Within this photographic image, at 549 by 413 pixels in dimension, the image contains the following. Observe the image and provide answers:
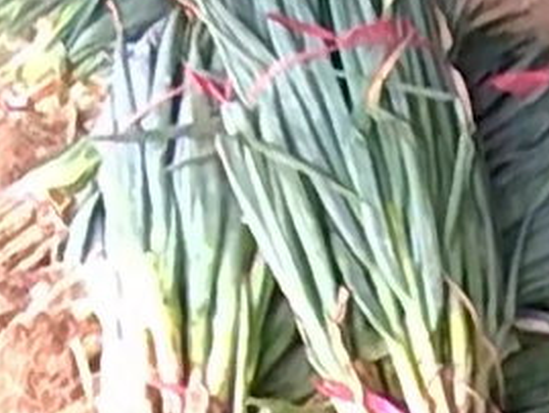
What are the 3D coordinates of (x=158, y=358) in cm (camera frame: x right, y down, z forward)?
(-13.4, 17.5, 138.7)

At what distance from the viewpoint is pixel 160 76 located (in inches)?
62.91

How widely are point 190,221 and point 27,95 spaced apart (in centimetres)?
90.9

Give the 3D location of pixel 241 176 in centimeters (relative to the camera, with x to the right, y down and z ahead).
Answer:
(-3.8, -3.4, 141.2)

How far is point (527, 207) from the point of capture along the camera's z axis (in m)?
1.529

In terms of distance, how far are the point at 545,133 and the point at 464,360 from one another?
0.396 meters

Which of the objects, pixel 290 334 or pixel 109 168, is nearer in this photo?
pixel 290 334

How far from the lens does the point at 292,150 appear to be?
1.389 meters

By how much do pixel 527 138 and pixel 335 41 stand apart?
1.071 ft

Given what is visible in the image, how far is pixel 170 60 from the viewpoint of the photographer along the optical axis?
163.8 centimetres

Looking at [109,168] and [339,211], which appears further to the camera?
[109,168]

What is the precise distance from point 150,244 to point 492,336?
0.416m

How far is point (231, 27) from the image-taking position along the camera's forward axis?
1521 mm

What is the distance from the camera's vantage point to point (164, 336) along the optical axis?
139.8 centimetres

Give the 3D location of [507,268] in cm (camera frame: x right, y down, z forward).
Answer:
(27.8, 7.5, 146.0)

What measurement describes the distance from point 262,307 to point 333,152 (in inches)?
7.79

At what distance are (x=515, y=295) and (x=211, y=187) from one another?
0.382m

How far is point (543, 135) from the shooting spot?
62.82 inches

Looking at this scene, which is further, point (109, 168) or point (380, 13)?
point (109, 168)

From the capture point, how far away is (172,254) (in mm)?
1439

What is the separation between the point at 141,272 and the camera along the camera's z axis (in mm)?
1445
